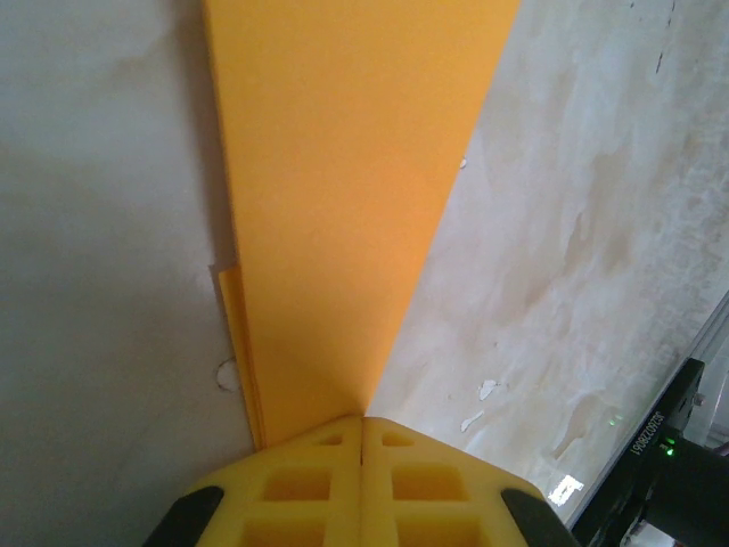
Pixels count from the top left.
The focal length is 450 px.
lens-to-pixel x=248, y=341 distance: 0.068 m
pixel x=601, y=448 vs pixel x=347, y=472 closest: pixel x=347, y=472
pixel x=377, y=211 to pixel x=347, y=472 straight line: 0.041 m
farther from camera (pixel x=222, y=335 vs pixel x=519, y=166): pixel x=519, y=166
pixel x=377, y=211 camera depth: 0.073 m
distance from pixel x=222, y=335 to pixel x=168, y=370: 0.009 m
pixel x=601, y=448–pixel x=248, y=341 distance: 0.243 m
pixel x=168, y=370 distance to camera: 0.063 m
